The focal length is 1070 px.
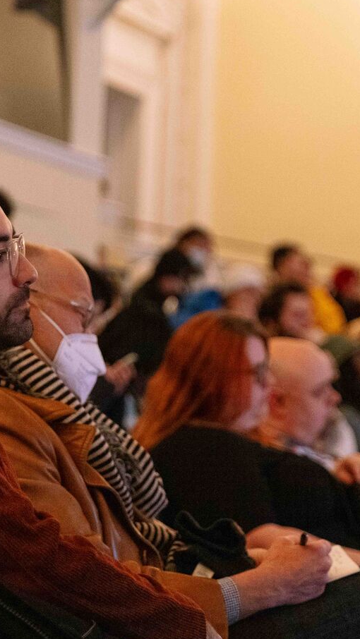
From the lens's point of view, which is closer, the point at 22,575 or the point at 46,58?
the point at 22,575

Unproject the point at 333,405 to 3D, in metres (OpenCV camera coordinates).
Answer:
(0.49, 0.28, 3.44)

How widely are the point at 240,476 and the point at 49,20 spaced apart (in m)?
4.71

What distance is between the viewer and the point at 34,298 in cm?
210

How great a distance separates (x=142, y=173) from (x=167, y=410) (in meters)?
9.32

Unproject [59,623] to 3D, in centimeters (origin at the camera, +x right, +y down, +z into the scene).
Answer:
(-16, 41, 145)

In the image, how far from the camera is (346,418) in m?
4.39

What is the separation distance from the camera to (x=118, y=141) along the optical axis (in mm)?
12046

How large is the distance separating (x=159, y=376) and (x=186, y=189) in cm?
961

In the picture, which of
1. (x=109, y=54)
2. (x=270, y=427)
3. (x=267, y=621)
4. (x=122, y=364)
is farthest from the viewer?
(x=109, y=54)

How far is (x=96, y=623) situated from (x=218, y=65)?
1153 centimetres

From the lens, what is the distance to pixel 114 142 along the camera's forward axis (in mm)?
12047

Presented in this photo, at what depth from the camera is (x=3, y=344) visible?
1.59 meters

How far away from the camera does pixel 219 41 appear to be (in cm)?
1251

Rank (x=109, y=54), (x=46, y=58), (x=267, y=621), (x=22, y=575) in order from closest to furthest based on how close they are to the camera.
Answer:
(x=22, y=575) → (x=267, y=621) → (x=46, y=58) → (x=109, y=54)

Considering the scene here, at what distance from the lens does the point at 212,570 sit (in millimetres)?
2000

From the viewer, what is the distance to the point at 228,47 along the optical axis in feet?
41.1

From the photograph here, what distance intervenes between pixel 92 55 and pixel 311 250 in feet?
18.4

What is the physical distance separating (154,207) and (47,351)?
9.88 meters

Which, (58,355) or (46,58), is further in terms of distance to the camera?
(46,58)

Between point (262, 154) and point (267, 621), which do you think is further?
point (262, 154)

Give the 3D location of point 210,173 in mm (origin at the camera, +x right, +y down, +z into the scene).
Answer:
(357, -1701, 12394)

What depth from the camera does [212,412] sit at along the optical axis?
2648 mm
